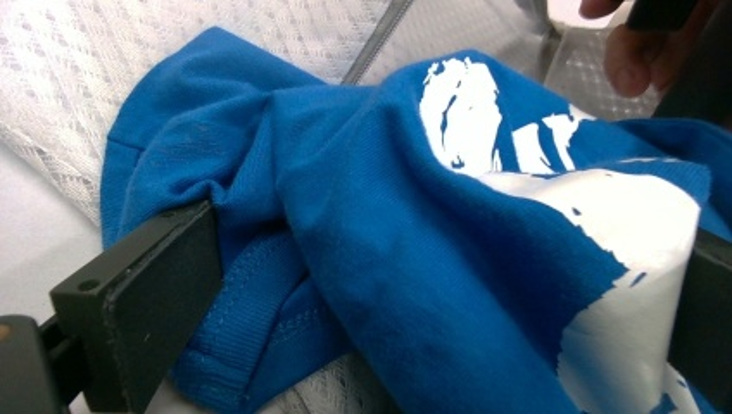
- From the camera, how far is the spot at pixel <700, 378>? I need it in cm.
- approx. 6.4 centimetres
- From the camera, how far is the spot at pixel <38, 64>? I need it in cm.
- approx. 10.9 centimetres
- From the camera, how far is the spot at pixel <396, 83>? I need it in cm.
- approx. 7.8 centimetres
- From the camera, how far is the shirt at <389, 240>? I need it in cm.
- approx. 7.1 centimetres
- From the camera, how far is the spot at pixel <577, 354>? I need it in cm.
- approx. 6.4 centimetres
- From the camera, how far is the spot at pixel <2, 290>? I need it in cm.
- approx. 8.6 centimetres
